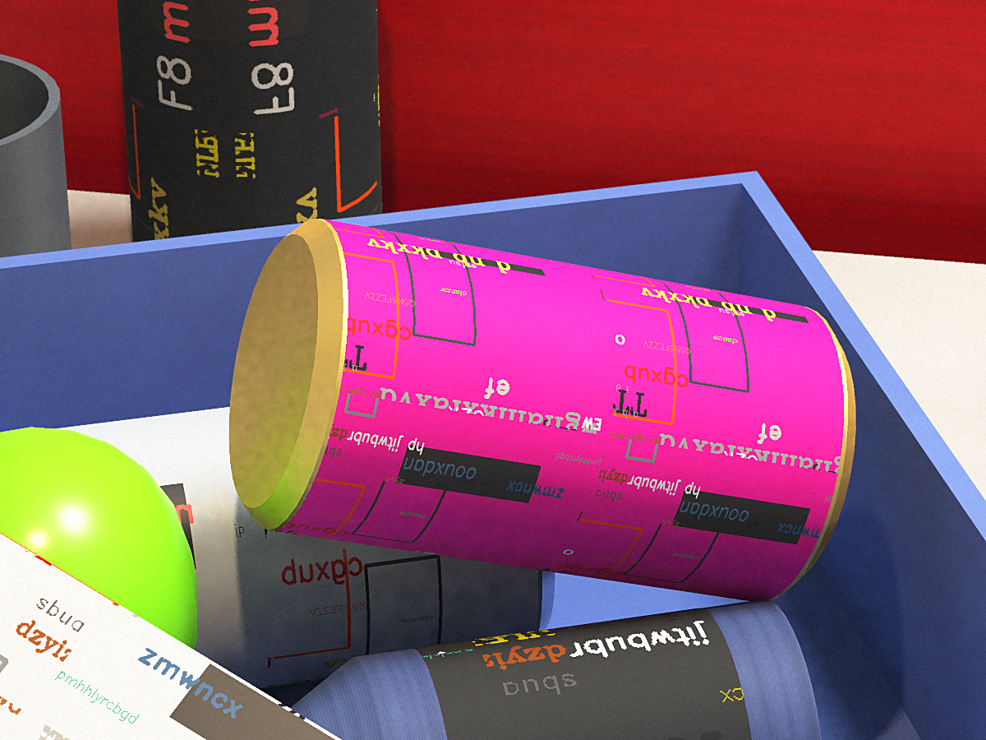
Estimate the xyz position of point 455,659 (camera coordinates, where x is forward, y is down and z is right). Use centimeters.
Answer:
(71.2, 6.1, -0.8)

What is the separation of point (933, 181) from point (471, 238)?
0.210 meters

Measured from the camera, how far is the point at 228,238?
84.7cm

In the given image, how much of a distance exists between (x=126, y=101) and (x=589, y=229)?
154 mm

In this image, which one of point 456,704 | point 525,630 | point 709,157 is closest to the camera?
point 456,704

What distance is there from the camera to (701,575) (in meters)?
0.727

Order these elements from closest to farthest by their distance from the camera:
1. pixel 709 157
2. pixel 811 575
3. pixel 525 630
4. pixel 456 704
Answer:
pixel 456 704 < pixel 525 630 < pixel 811 575 < pixel 709 157

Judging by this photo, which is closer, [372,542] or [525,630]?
[372,542]

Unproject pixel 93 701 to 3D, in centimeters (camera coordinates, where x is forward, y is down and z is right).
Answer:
(58.8, 5.7, -6.9)

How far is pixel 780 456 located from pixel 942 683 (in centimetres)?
8.2

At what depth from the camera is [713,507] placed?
71.2 centimetres

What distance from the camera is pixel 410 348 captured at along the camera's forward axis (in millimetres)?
686

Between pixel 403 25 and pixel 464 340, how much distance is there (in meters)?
0.349

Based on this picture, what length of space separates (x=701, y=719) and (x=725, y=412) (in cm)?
6.4

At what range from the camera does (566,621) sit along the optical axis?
0.826m

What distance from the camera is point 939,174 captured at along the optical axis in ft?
3.333

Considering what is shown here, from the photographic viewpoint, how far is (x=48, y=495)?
27.16 inches

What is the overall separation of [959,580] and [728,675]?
0.064 metres

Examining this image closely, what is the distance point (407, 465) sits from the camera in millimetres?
689

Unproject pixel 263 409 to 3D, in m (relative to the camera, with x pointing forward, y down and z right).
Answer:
(0.711, 0.008, -0.048)

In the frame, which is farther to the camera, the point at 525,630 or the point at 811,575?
the point at 811,575

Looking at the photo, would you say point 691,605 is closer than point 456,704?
No

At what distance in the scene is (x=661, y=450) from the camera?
0.705 m
